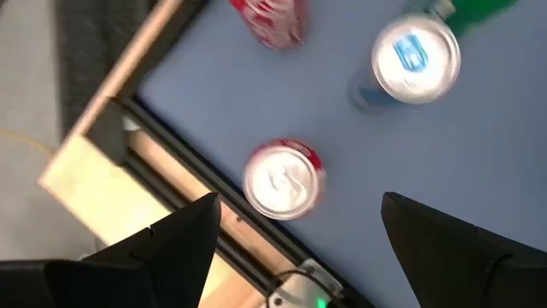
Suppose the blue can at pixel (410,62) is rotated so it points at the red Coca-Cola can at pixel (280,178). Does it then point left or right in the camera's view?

left

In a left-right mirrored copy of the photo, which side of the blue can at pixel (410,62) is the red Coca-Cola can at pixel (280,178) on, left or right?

right

